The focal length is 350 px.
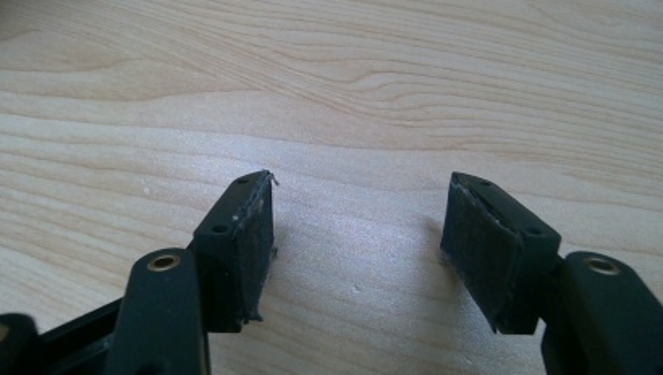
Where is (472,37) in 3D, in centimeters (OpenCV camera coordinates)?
(6.2, -6.6, 15.4)

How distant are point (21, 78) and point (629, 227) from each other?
0.228m

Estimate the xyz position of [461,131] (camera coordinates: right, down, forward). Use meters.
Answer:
(0.048, -0.020, 0.129)

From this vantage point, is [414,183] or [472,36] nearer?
[414,183]

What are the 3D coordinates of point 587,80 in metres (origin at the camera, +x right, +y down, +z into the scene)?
(0.105, -0.044, 0.143)

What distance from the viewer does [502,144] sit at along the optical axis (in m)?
0.126

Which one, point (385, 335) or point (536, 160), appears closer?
point (385, 335)

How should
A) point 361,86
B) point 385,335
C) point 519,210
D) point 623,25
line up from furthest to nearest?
point 623,25
point 361,86
point 385,335
point 519,210

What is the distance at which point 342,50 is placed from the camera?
0.489 feet

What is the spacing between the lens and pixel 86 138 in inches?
4.93

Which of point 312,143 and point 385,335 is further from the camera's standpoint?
point 312,143

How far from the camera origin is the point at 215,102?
0.134 meters

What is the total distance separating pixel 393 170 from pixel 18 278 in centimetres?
11.8

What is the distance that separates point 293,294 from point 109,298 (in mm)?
52

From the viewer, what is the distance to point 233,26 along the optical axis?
0.513 feet

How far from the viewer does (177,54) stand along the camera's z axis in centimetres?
14.7

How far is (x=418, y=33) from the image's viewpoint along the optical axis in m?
0.155

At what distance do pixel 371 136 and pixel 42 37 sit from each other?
150mm

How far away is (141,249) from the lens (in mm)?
105

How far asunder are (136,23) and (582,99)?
0.630 ft

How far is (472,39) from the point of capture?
15.4 cm

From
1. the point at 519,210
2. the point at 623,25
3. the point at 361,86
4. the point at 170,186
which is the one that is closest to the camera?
the point at 519,210

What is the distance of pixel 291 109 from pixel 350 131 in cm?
2.4
